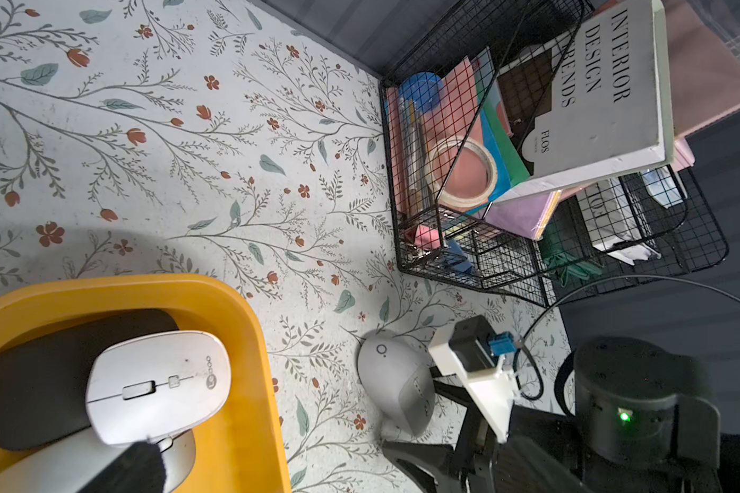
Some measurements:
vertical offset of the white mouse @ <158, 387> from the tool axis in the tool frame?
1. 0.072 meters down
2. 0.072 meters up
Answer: 1
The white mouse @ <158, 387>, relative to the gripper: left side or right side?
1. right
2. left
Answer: 2
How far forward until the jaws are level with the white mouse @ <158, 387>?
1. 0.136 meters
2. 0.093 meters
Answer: 2
